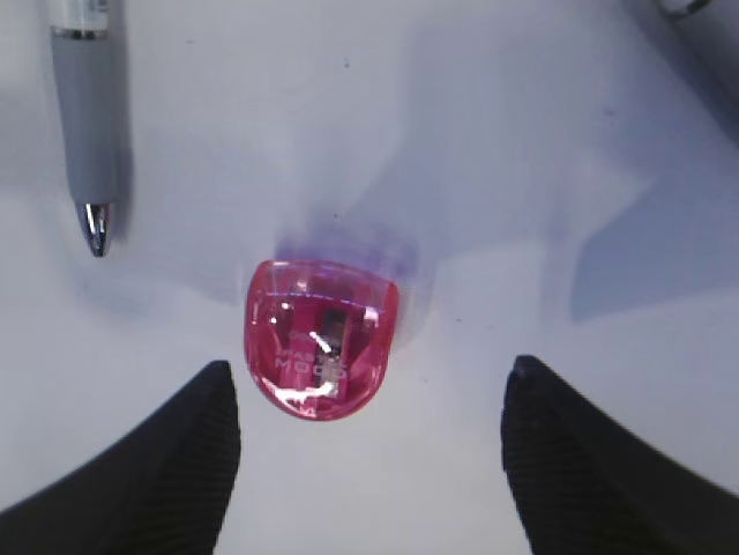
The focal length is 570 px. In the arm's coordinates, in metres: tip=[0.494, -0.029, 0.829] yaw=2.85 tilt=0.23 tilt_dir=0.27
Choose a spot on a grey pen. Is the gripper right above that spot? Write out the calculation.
Grey pen: pixel (81, 45)
Where the gripper would land: (380, 319)
Offset right in the picture ≈ -0.069 m
Offset up in the picture ≈ 0.057 m
Picture right, in the arm's axes = (cos(yaw), sin(yaw)) = (cos(2.85), sin(2.85)) = (-0.958, 0.287)
Picture up, in the arm's axes = (-sin(yaw), cos(yaw)) = (-0.287, -0.958)
Move = offset right · picture right + offset up · picture up = -0.069 · (-0.958, 0.287) + 0.057 · (-0.287, -0.958) = (0.050, -0.074) m
Goal = tip + move = (0.494, -0.029) + (0.050, -0.074) = (0.544, -0.103) m
Length of the move = √(0.050² + (-0.074)²) = 0.089 m
Lined up (within 0.02 m)? 0.089 ≥ 0.02, so no
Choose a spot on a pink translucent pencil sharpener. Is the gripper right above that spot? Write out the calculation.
Pink translucent pencil sharpener: pixel (319, 326)
Where the gripper would land: (380, 319)
Offset right in the picture ≈ -0.014 m
Offset up in the picture ≈ -0.002 m
Picture right, in the arm's axes = (cos(yaw), sin(yaw)) = (cos(2.85), sin(2.85)) = (-0.958, 0.287)
Picture up, in the arm's axes = (-sin(yaw), cos(yaw)) = (-0.287, -0.958)
Move = offset right · picture right + offset up · picture up = -0.014 · (-0.958, 0.287) + (-0.002) · (-0.287, -0.958) = (0.014, -0.002) m
Goal = tip + move = (0.494, -0.029) + (0.014, -0.002) = (0.508, -0.031) m
Length of the move = √(0.014² + (-0.002)²) = 0.014 m
Lined up (within 0.02 m)? 0.014 < 0.02, so yes
